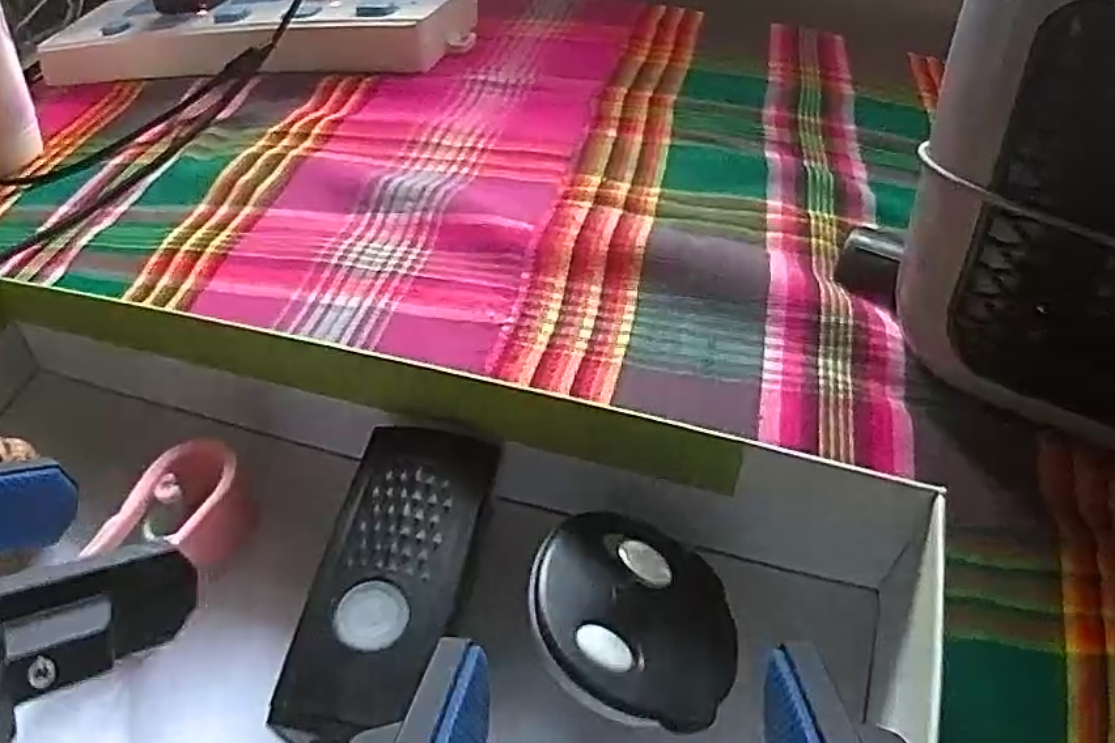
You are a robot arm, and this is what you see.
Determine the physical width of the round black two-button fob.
~4.1cm

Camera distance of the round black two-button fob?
~13.5cm

